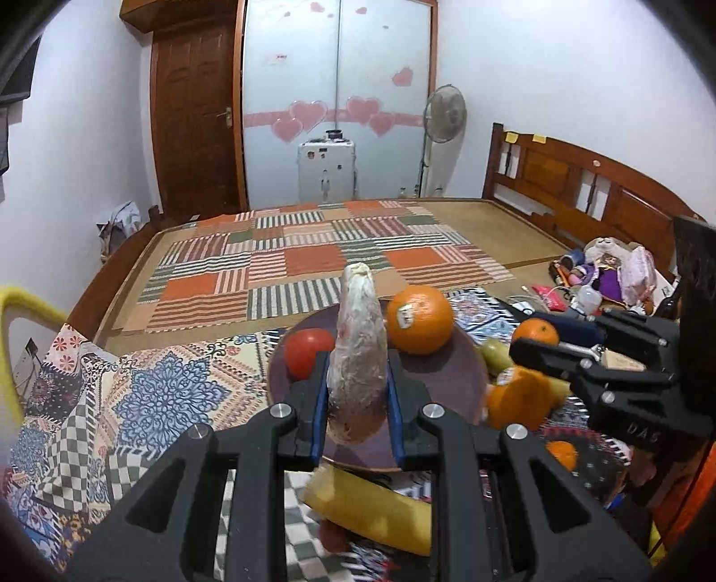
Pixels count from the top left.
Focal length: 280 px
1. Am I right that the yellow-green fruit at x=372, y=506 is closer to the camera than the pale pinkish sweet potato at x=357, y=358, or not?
nope
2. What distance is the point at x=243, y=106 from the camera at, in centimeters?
151.4 cm
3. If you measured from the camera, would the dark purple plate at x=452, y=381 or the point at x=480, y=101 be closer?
the dark purple plate at x=452, y=381
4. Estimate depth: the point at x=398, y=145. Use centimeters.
201.1 cm
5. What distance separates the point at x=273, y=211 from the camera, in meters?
1.184 m
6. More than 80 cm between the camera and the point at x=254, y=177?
yep
